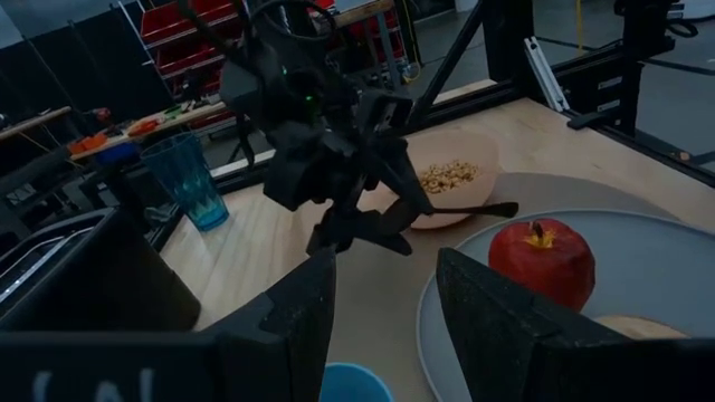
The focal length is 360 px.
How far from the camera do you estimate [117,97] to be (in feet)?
12.379

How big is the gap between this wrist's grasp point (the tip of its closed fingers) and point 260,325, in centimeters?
5.5

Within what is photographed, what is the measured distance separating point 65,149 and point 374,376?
4.024 m

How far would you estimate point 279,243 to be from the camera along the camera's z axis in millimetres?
528

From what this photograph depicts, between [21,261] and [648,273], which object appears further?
[21,261]

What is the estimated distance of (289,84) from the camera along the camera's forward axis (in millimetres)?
330

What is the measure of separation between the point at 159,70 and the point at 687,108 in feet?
13.849

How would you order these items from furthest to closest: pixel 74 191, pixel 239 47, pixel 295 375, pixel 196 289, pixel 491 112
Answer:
pixel 74 191, pixel 491 112, pixel 196 289, pixel 239 47, pixel 295 375

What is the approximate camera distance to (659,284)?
282 mm

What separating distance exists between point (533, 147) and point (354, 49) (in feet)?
10.235

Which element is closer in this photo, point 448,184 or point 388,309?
point 388,309

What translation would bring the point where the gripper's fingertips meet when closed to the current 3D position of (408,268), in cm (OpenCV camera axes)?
(4.3, 5.2, 29.0)

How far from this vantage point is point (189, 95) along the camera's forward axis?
3.068m

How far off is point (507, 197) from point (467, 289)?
402 mm

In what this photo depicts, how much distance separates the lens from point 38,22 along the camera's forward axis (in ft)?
12.390

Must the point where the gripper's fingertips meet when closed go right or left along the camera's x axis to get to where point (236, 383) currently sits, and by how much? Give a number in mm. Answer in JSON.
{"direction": "left", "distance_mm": 24}

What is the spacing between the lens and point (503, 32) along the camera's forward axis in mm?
672

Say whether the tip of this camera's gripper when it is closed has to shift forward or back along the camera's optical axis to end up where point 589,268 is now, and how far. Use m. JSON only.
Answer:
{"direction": "forward", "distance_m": 0.141}

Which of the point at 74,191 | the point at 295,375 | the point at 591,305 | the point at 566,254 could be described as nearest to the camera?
the point at 295,375

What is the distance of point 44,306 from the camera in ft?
0.897

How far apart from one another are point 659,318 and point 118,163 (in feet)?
10.851

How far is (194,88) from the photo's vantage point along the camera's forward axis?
308.5cm

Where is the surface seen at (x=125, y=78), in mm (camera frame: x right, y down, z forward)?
(-2456, -1321, 3759)

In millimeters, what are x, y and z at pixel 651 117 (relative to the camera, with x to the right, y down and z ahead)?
(1740, -517, 2132)

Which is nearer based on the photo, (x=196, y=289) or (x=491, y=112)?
(x=196, y=289)

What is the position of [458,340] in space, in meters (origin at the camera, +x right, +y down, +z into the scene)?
(0.025, 0.034, 0.090)

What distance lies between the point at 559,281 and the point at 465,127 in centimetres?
47.5
